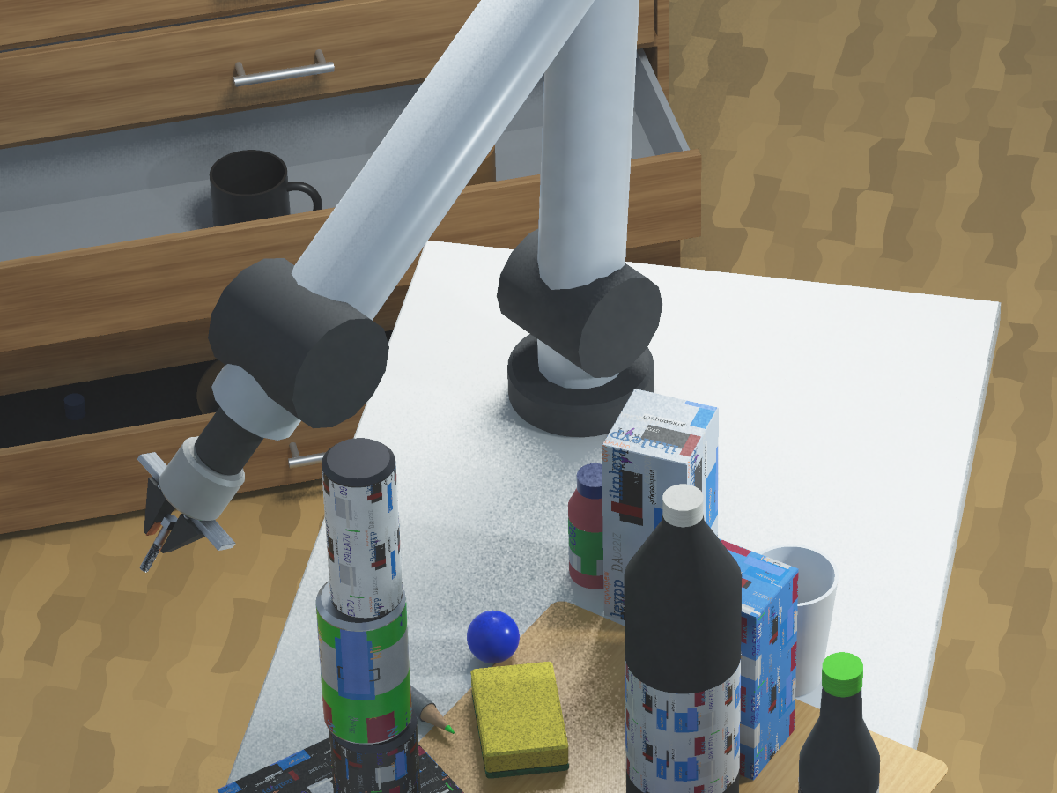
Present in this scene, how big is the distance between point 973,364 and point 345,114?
119.8 centimetres

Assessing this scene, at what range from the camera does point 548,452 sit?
3705mm

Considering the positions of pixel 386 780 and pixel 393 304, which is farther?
pixel 393 304

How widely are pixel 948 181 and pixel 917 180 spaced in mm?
37

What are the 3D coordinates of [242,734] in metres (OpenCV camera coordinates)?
(-0.297, 0.351, 4.498)

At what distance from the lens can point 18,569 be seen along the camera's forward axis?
4.71m

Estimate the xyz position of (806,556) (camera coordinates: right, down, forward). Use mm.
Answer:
(221, 127, 3442)

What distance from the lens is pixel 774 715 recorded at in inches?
133.15

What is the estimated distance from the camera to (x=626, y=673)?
3274 millimetres

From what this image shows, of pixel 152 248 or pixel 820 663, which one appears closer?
pixel 820 663

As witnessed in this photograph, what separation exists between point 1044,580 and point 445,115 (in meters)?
1.47

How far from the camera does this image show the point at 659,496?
11.279ft

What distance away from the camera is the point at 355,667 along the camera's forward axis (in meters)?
3.16

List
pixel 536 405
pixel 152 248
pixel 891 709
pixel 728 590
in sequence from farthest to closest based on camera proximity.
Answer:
1. pixel 152 248
2. pixel 536 405
3. pixel 891 709
4. pixel 728 590

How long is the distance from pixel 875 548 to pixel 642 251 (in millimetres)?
1248

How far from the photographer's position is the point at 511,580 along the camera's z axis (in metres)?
3.58

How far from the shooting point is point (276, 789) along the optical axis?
3.36 m
